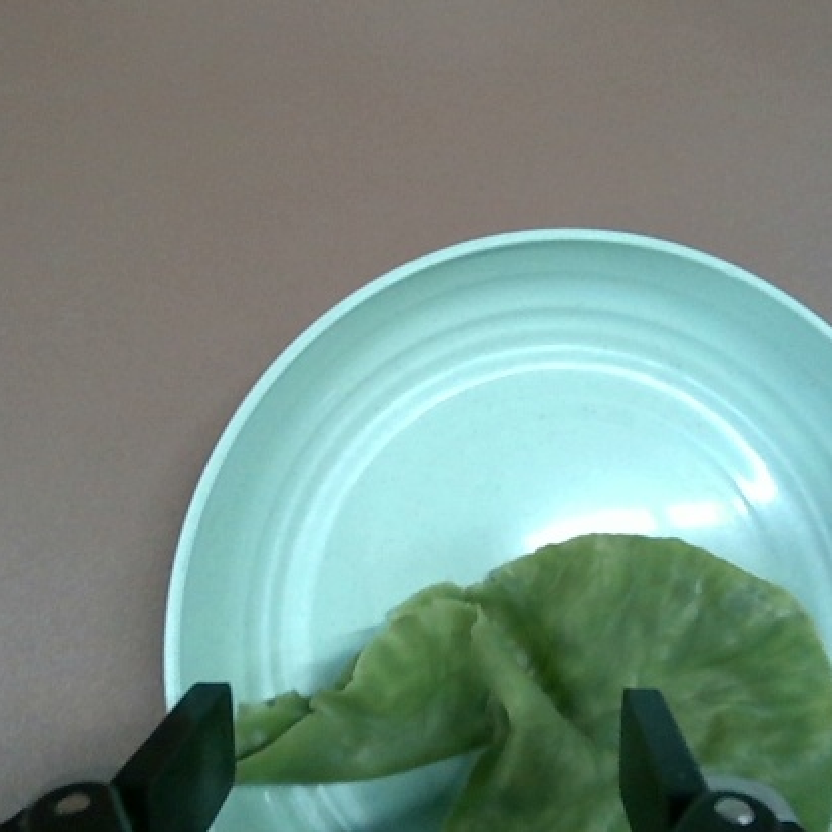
Q1. What movement along the gripper's own three axes takes its tips to the mint green plate at pixel [490, 393]?
A1. 0.014 m to the right, 0.071 m up, 0.052 m forward

Q2. Please report the up or down distance, in the wrist camera image, between the gripper's pointing line and the green lettuce at pixel [566, 684].
A2. 0.003 m up

Q3. What's the forward offset of the green lettuce at pixel [566, 684] from the fingertips along the tool axis?
A3. 0.019 m

